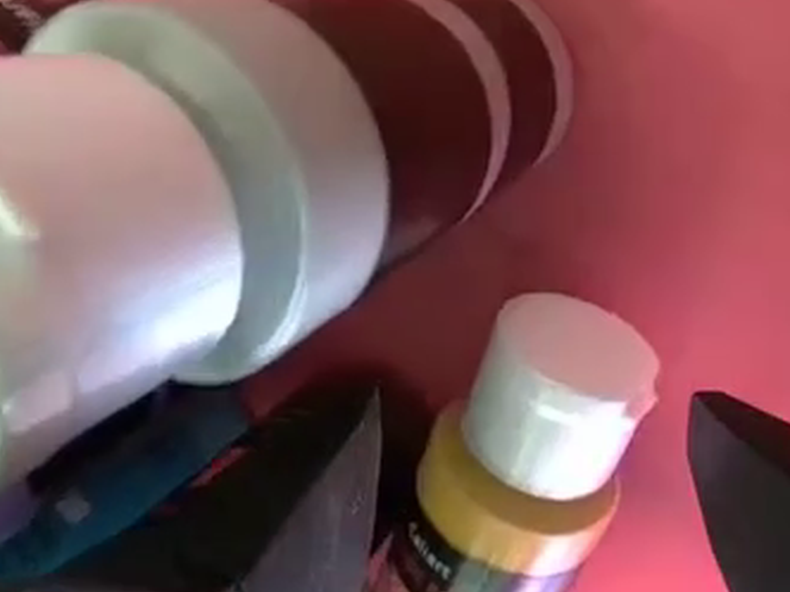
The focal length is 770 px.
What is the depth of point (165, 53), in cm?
6.0
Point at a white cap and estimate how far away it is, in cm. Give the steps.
Location: (562, 398)
Edge pixels: (530, 493), (594, 304)
Size in pixels = sqrt((594 - 530)^2 + (493 - 304)^2) = 200 px
True size: about 2.9 cm
Depth = focal length * true size / size in pixels = 770 * 2.9 / 200 = 11.2 cm
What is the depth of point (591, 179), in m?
0.13
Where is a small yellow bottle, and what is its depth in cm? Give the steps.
Location: (498, 538)
Edge pixels: (419, 486), (588, 552)
Size in pixels = sqrt((588 - 419)^2 + (552 - 486)^2) = 181 px
True size: about 2.7 cm
Depth = focal length * true size / size in pixels = 770 * 2.7 / 181 = 11.5 cm
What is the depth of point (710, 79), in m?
0.11
